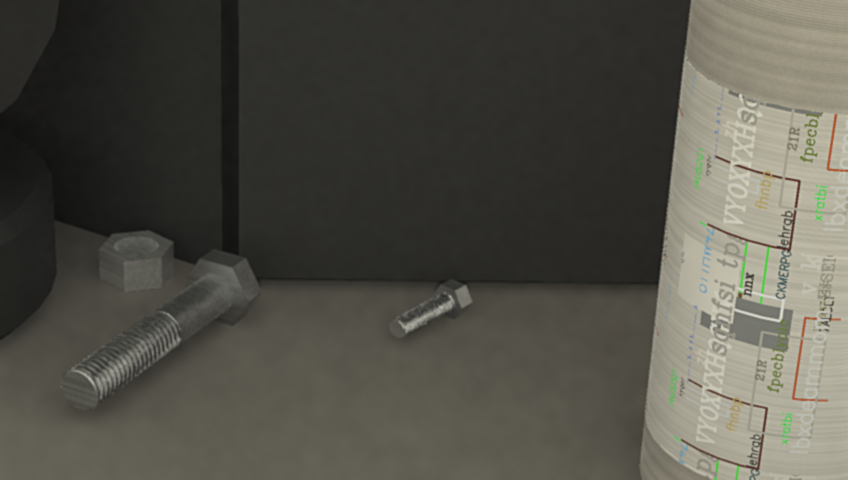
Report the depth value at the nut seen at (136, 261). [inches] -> 20.9
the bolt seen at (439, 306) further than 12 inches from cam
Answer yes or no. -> yes
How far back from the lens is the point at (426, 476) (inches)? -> 17.8
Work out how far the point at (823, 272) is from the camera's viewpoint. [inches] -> 15.7
